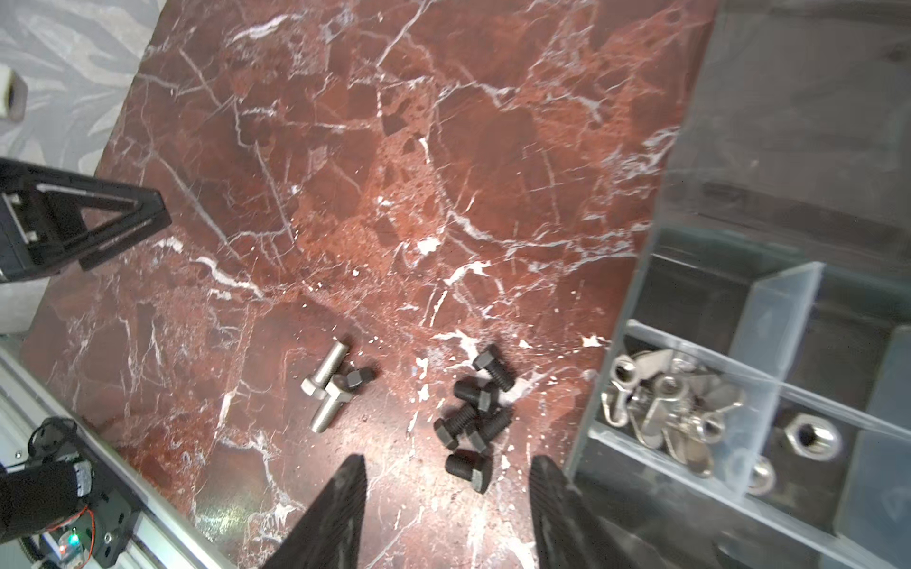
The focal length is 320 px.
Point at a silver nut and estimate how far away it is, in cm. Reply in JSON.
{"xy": [810, 436], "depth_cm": 19.5}
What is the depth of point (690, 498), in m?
0.210
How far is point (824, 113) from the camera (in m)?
0.221
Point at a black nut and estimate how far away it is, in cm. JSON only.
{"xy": [359, 377], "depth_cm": 27.7}
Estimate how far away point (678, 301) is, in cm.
22.8
